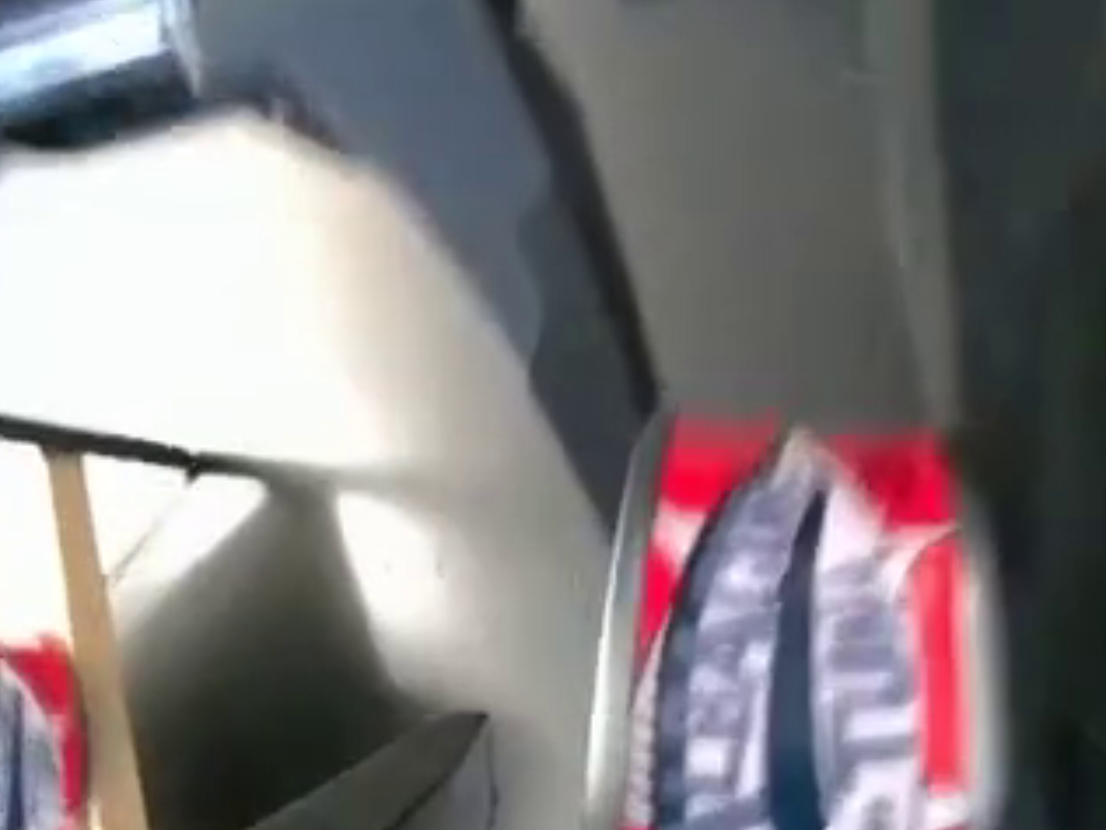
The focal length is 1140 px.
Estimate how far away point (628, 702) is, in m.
0.092
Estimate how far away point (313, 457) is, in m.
0.296
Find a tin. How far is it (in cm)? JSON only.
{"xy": [796, 716], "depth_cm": 9.1}
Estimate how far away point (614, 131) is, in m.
0.236
